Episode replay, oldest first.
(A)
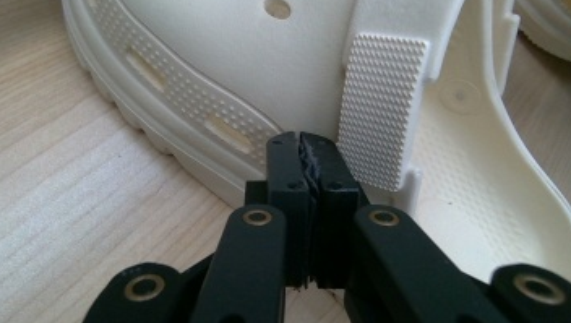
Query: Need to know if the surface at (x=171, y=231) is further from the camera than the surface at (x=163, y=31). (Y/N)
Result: Y
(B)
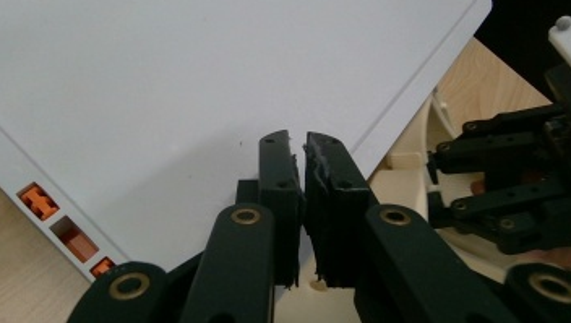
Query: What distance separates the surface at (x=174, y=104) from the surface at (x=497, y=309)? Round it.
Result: About 4 inches.
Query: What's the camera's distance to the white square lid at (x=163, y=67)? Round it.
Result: Around 5 inches.
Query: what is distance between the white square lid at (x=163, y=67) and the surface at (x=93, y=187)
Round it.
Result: About 2 inches apart.
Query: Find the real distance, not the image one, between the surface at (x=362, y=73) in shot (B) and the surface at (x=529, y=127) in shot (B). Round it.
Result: Roughly 5 inches.
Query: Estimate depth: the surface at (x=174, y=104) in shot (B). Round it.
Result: 4 inches or so.
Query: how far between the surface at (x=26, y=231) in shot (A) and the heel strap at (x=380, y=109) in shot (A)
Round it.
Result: ~5 inches
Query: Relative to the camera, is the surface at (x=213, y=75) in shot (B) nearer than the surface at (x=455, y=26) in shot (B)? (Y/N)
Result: Y
